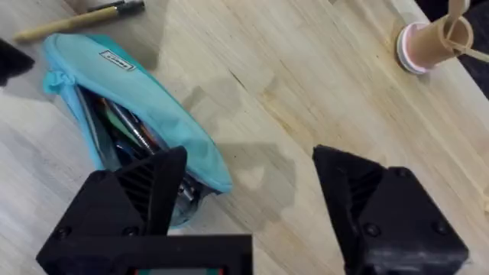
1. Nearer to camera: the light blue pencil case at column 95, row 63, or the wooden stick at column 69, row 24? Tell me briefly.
I'd say the light blue pencil case.
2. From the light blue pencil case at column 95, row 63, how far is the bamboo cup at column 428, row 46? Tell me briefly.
Around 42.6 centimetres, point to point.
